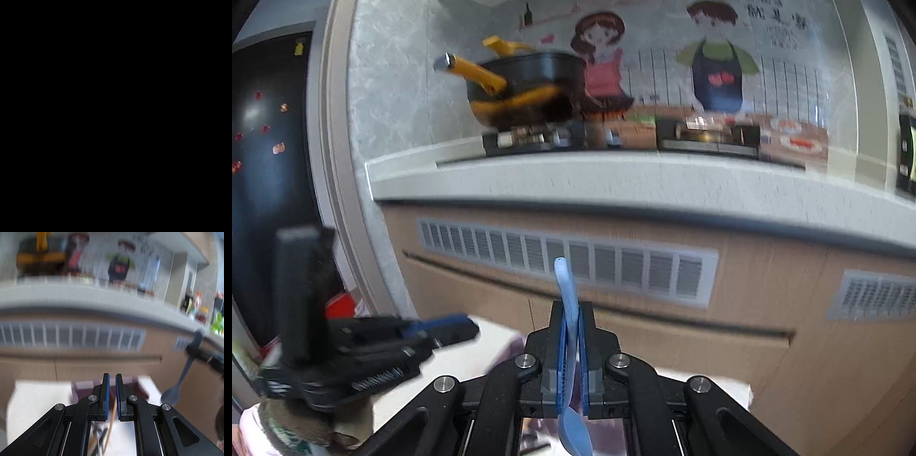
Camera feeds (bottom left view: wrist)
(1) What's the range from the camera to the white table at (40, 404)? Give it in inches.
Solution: Close to 9.3 in.
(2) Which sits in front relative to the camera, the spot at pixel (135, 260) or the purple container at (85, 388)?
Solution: The purple container at (85, 388), it seems.
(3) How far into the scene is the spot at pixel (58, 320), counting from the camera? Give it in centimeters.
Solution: The spot at pixel (58, 320) sits about 24.7 cm away.
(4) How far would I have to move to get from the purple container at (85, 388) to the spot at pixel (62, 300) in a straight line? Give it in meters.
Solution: Roughly 0.208 m.
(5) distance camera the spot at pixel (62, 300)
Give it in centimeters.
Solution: It's about 20.6 cm away.
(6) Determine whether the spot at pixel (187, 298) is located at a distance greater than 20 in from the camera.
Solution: yep
